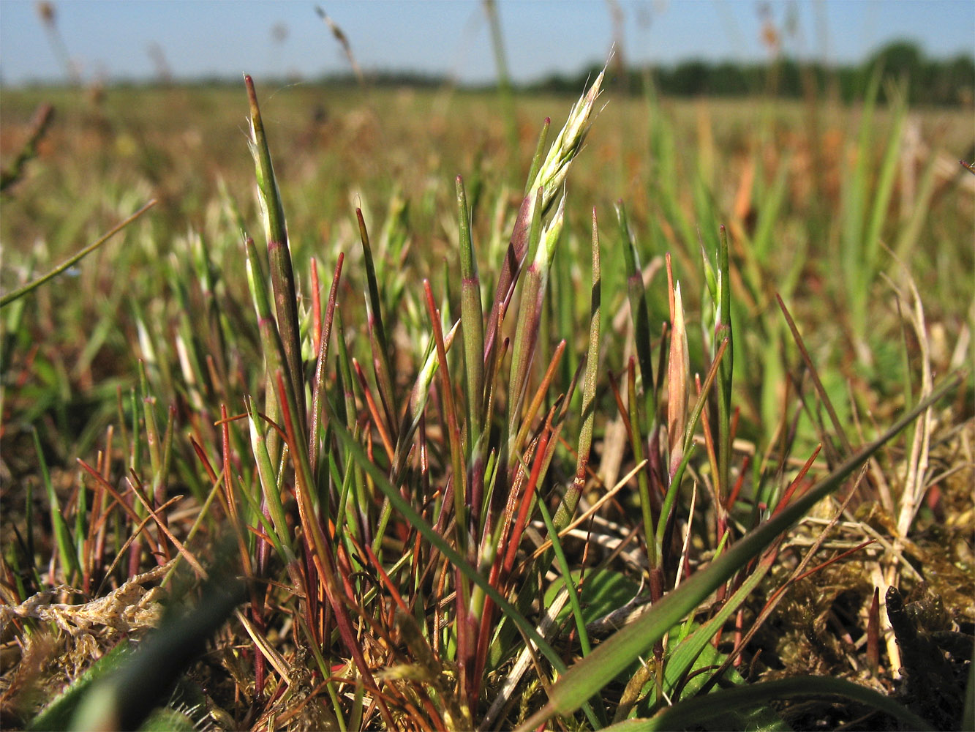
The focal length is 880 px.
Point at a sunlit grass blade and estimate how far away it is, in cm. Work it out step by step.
Pixel: (276, 253)
Edges: (249, 77), (302, 435)
Size in pixels = sqrt((302 - 249)^2 + (435 - 77)^2) = 362 px
True size ≈ 3.5 cm
Depth = focal length * true size / size in pixels = 880 * 3.5 / 362 = 8.5 cm
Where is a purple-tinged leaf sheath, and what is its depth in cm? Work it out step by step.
Pixel: (676, 383)
Edges: (671, 477), (679, 282)
Size in pixels = sqrt((679 - 671)^2 + (477 - 282)^2) = 195 px
True size ≈ 2.2 cm
Depth = focal length * true size / size in pixels = 880 * 2.2 / 195 = 9.9 cm
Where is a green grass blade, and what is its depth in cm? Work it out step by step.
Pixel: (56, 515)
Edges: (35, 427), (70, 580)
Size in pixels = sqrt((70 - 35)^2 + (580 - 427)^2) = 157 px
True size ≈ 1.9 cm
Depth = focal length * true size / size in pixels = 880 * 1.9 / 157 = 10.6 cm
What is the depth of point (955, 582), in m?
0.11
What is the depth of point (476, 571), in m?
0.08
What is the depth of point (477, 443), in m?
0.09
